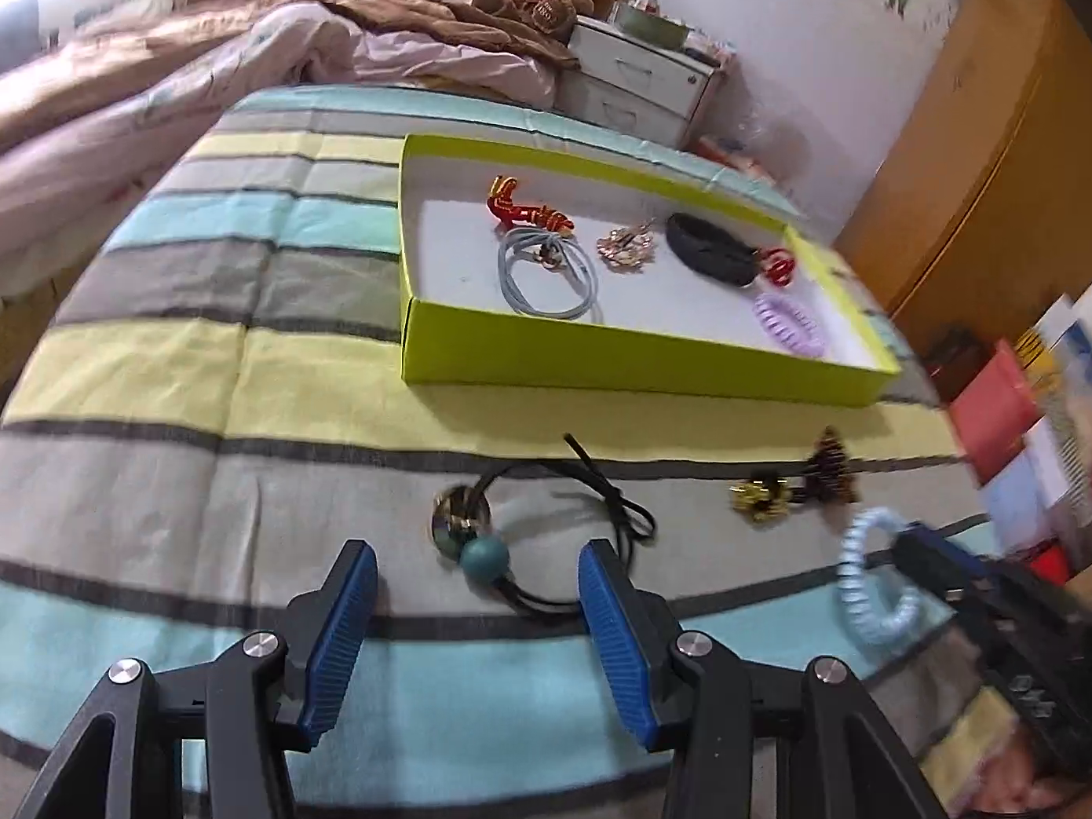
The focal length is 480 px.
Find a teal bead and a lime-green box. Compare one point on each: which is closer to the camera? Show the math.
Teal bead: pixel (484, 557), depth ≈ 12.4 cm
Lime-green box: pixel (720, 356), depth ≈ 16.8 cm
Compare the depths: 12.4 < 16.8
Answer: teal bead
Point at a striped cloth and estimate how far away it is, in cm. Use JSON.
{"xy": [210, 419], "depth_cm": 13.5}
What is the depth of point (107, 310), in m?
0.147
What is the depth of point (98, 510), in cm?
10.6
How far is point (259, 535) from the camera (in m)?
0.120
